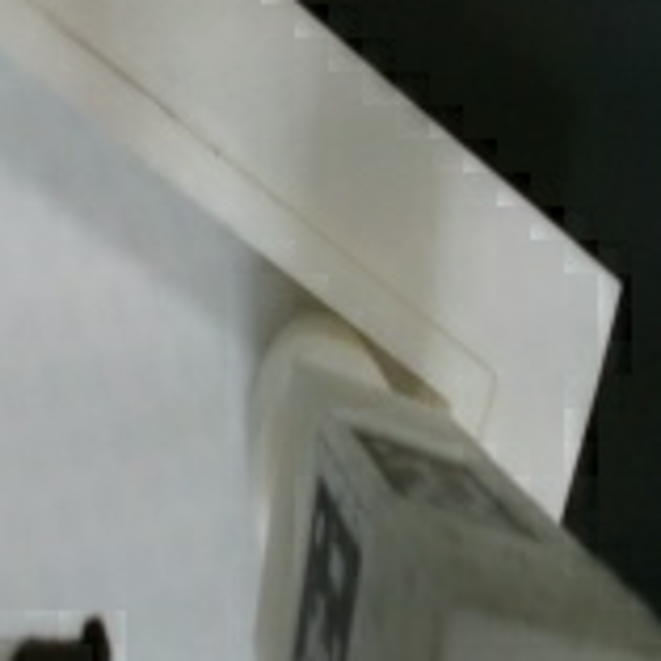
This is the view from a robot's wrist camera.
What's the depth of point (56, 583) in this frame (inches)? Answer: 6.1in
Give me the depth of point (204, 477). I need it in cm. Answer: 15.7cm
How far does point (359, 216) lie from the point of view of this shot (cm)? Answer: 13.0cm
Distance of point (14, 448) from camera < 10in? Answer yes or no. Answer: yes
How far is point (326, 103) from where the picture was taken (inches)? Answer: 5.0in
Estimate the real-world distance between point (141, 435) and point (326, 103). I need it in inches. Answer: 2.5in
